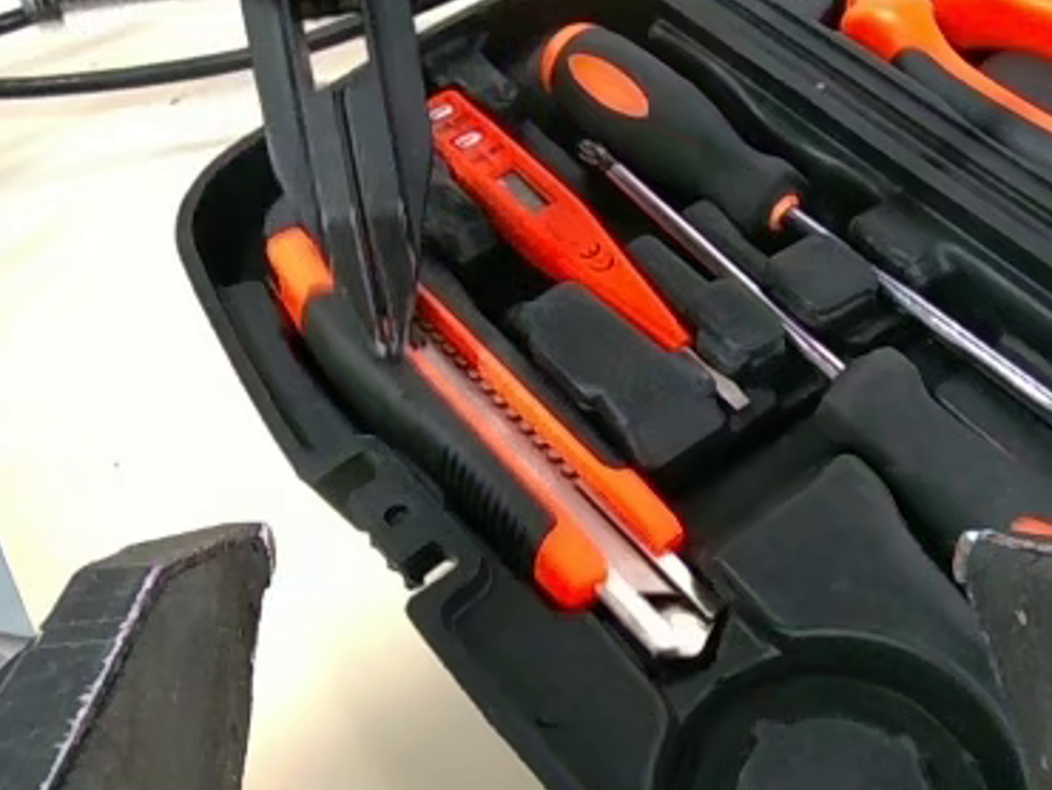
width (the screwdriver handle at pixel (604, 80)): 2 cm
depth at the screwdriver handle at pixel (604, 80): 27 cm
